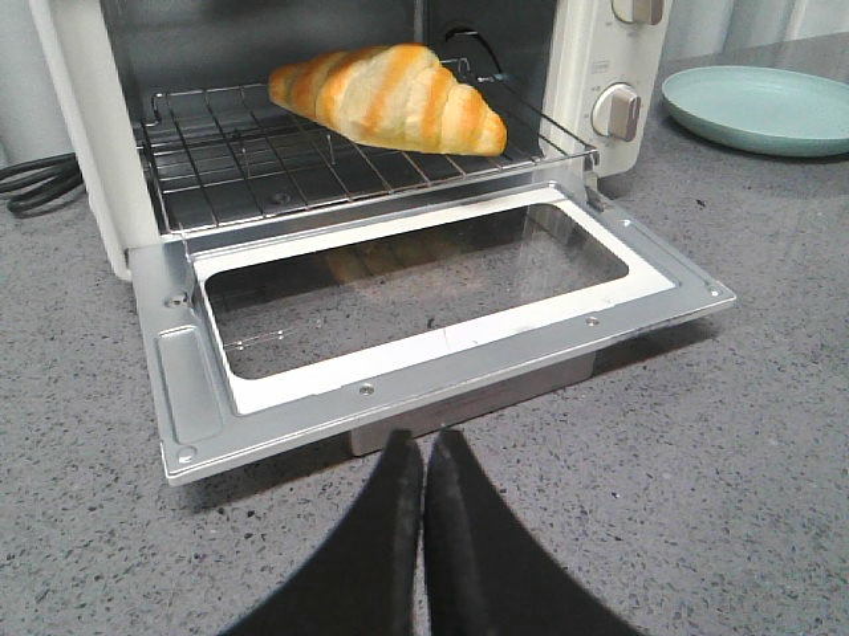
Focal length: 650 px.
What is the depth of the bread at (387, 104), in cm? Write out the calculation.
Real size ≈ 5.8 cm
Endpoints: (384, 146), (392, 45)
Apparent size = √((392 - 384)² + (146 - 45)²) = 101 px
Distance = focal length · real size / apparent size = 650 · 5.8 / 101 = 37.3 cm
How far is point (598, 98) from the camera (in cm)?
42.4
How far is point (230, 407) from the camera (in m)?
0.273
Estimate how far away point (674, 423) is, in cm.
31.1
